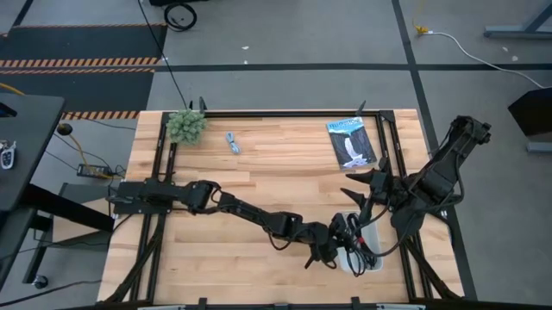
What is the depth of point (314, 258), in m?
0.880
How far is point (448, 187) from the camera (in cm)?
60.5
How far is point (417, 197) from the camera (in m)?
0.622
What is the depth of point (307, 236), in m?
0.736
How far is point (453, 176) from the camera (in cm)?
61.9
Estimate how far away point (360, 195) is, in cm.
70.0
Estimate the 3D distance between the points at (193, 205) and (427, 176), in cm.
58.6
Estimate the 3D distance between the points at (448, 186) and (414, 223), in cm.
11.9
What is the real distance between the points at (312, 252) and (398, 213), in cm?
38.2
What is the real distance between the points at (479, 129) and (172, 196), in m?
0.836
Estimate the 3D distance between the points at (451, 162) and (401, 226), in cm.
19.8
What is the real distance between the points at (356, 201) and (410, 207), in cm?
15.5
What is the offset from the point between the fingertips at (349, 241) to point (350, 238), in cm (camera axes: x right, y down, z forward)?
-0.3, -1.8, -2.2
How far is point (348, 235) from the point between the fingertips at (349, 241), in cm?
3.0
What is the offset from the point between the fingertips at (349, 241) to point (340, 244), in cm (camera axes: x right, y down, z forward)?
-3.2, 1.0, -0.3
